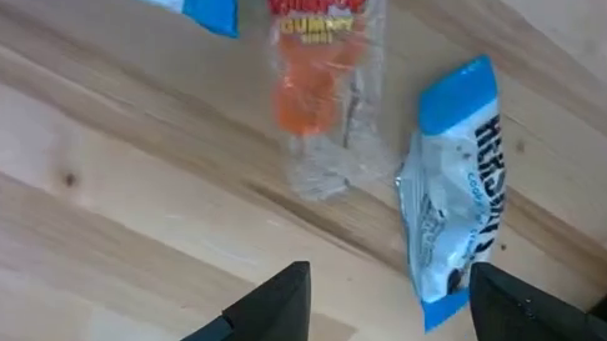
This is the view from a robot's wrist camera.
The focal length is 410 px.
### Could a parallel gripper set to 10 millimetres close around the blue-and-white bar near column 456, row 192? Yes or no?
no

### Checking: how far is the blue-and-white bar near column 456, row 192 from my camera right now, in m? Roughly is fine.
0.13

